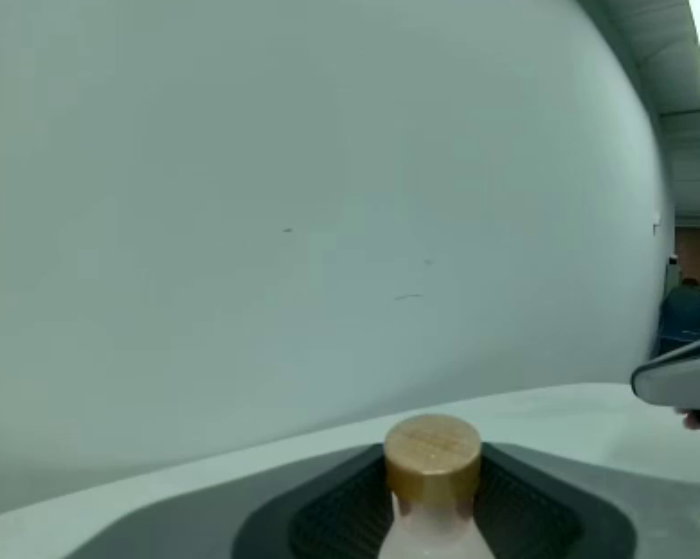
Give me the range from the camera to point (200, 363). About 11in
From the camera, how far is point (324, 164)? About 12in
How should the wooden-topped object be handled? Grip its sides gently and keep it upright
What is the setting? It is an indoor space with a white surface in front of a plain pale wall.
Please determine whether point (632, 293) is closer to the camera than the tan round cap at (430, 457). No
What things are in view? A wooden-topped object, black gripper fingers, a pale wall, a white surface, and a grey object at the right edge
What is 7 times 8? 56
